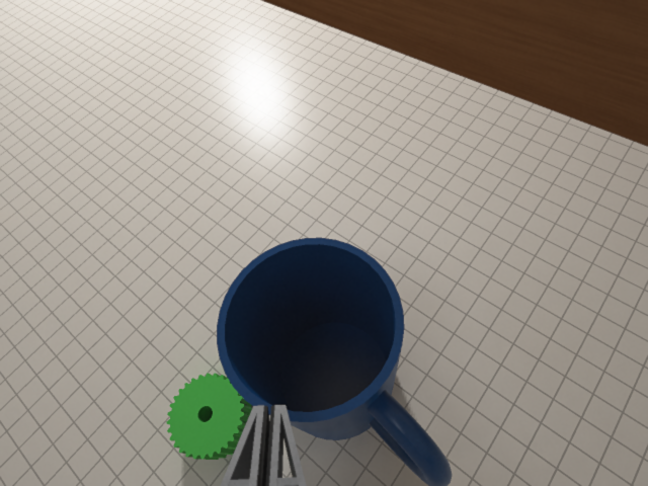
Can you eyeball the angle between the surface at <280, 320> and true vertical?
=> Approx. 0 deg
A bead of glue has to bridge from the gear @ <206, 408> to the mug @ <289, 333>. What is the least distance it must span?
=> Approx. 1.5 centimetres
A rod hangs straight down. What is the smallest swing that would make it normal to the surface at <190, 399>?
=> Approx. 0 deg
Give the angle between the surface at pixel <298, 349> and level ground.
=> Approx. 0 deg
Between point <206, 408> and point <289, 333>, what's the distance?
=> Approx. 5.9 centimetres
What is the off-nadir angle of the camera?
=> Approx. 30 deg
